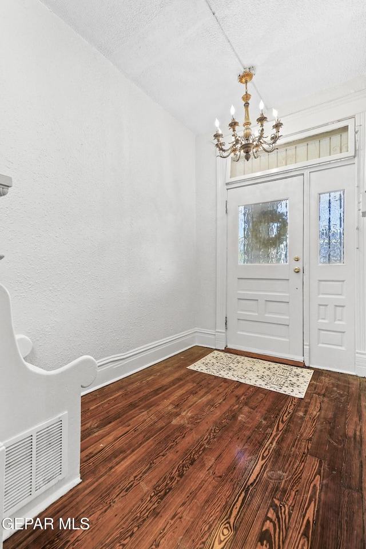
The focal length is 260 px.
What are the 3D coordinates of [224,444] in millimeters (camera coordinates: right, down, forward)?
(229, 936, 1431)

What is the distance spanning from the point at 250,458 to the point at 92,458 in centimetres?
79

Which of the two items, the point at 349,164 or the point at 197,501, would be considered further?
the point at 349,164

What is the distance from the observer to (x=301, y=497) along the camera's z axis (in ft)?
3.53

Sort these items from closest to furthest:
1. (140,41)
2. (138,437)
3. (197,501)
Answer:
(197,501) → (138,437) → (140,41)

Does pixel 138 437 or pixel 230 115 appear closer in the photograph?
pixel 138 437

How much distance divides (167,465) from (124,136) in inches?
100

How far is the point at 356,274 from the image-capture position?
2488 mm

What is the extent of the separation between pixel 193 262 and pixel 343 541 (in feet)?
9.19

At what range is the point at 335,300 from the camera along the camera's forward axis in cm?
262

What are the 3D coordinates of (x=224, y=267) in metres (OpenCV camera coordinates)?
(0.52, -0.08, 3.28)

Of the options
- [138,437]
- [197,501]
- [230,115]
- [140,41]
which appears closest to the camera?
[197,501]

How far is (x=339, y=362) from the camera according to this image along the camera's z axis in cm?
258

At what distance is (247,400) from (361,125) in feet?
8.93

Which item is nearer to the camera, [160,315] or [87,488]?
[87,488]

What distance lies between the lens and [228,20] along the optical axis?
193 cm

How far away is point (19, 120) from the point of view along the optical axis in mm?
1659

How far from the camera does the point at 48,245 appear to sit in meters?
1.81

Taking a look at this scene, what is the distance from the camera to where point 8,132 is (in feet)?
5.26

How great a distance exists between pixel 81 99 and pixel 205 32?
1096mm

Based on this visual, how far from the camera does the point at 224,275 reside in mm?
3275

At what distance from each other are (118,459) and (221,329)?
2.14 meters

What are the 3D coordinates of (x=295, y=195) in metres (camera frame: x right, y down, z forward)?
(1.23, -0.86, 2.85)
